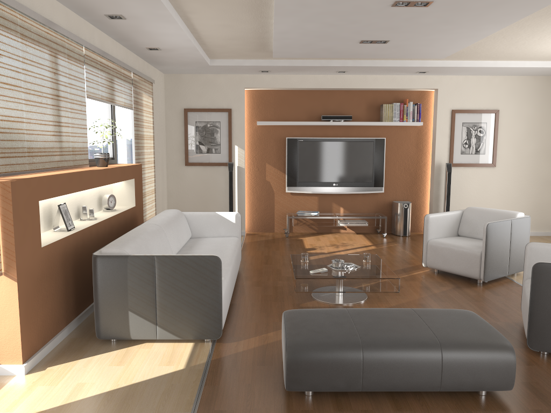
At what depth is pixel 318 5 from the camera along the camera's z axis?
373 centimetres

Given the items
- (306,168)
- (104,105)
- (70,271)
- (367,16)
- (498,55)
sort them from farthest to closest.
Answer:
(306,168), (498,55), (104,105), (367,16), (70,271)

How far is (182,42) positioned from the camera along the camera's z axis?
508 cm

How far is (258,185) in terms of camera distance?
7796 mm

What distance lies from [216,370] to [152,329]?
63 centimetres

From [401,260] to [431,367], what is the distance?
3.47 m

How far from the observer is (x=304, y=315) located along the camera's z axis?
304 centimetres

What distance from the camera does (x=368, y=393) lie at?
9.00 ft

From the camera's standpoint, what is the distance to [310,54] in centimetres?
571

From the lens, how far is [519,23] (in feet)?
15.0

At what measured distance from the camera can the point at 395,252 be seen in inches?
253

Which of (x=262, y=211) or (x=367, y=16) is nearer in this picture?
(x=367, y=16)

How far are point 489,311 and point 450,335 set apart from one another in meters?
1.65

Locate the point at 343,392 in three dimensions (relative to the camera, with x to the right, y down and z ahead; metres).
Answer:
(0.39, 1.08, 2.76)

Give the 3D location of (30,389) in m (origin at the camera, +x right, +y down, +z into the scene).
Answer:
(-1.42, 1.07, 2.78)

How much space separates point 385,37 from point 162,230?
9.58 ft

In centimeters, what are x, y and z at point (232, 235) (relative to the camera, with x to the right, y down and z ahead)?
(-49, 34, 549)

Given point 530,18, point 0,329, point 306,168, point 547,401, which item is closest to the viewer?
point 547,401

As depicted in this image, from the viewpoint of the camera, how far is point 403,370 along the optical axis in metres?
2.61

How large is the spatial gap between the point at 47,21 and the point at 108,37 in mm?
1462

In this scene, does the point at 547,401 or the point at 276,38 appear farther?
the point at 276,38

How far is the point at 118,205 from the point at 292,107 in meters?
3.42

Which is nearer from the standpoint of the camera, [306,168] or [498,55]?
[498,55]
